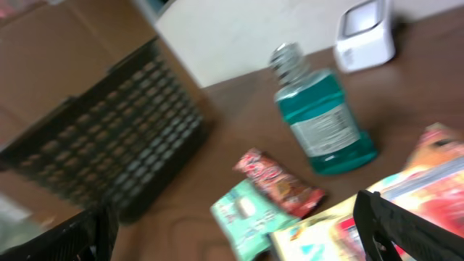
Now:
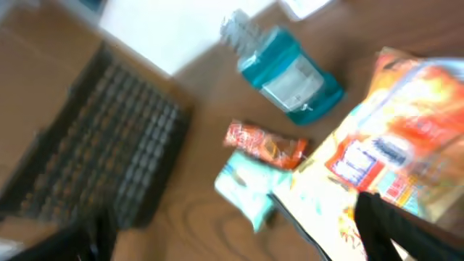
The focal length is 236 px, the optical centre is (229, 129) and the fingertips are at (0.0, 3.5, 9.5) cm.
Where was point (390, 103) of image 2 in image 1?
[435, 184]
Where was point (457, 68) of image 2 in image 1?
out of view
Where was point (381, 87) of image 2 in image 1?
[426, 163]
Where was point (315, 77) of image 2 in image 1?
[352, 131]
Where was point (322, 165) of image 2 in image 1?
[336, 226]
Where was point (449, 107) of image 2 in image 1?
out of view
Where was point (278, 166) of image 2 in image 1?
[285, 209]
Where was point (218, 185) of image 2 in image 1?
[216, 208]
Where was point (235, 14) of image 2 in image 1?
[290, 47]
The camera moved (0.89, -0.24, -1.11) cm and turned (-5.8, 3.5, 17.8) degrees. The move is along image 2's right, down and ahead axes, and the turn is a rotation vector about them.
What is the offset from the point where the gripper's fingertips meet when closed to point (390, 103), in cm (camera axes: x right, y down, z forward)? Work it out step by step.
Match in image 1: (435, 184)
Lens distortion: small
Corrected for the turn = (435, 184) rotated by (5.8, -3.5, -17.8) degrees = (413, 98)
Shift in x = 413 - 390 = 23 px
Pixels from centre = 413 - 229 = 184 px
Depth = (focal length * move right - pixels from centre * move ahead) / shift = (236 * 0.89 - 184 * (-1.11)) / 23 = (210.04 - (-204.24)) / 23 = 414.28 / 23 = 18.0 cm
Right of the camera = (x - centre x) * depth / focal length = (390 - 229) * 18.0 / 236 = 12.3 cm
Down from the camera = (y - centre y) * depth / focal length = (103 - 129) * 18.0 / 236 = -2.0 cm
From the fingertips = (right, down, depth) - fingertips = (12.3, -2.0, 18.0) - (0.0, 3.5, 9.5) = (12.3, -5.5, 8.5) cm
If I closed now, would that point be between the fingertips? no
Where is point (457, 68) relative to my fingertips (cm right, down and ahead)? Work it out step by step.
Match in image 1: out of view, so can't triangulate
Depth ~ 17.1 cm
Right of the camera = (x - centre x) * depth / focal length = (457 - 229) * 17.1 / 236 = 16.5 cm
Down from the camera = (y - centre y) * depth / focal length = (68 - 129) * 17.1 / 236 = -4.4 cm
From the fingertips = (right, down, depth) - fingertips = (16.5, -4.4, 17.1) - (0.0, 3.5, 9.5) = (16.5, -7.9, 7.6) cm
If I closed now, would that point be between the fingertips? no
